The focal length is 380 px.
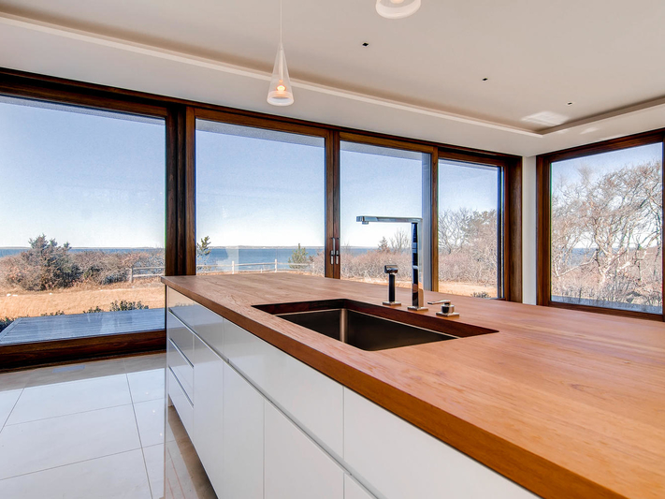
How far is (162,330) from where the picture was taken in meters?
3.85

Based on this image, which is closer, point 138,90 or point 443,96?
point 138,90

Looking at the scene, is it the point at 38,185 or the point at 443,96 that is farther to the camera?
the point at 443,96

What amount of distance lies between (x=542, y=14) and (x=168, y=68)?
2975 millimetres

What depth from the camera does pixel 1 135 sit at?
3255 millimetres

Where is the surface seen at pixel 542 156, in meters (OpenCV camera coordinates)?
(3.46, -1.54, 6.43)

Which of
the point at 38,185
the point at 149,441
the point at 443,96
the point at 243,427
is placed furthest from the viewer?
the point at 443,96

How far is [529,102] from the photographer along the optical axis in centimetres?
454

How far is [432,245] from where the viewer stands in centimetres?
569

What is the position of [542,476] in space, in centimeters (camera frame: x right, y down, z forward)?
(20, 21, 36)

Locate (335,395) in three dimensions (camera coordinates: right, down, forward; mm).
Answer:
(4, 267, 693)

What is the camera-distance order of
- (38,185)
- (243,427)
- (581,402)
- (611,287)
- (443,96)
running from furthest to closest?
(611,287) → (443,96) → (38,185) → (243,427) → (581,402)

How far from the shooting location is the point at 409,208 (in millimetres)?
5595

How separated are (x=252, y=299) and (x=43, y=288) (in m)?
3.00

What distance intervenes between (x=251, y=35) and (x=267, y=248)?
2.24 m

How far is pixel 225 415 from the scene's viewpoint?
4.30 feet

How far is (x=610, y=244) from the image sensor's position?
5.60 metres

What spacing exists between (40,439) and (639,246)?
6.76m

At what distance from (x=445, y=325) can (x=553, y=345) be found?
1.01 feet

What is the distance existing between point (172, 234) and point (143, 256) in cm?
37

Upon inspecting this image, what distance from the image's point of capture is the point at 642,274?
5.31 metres

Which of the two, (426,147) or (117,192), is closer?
(117,192)

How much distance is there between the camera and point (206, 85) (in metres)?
3.52
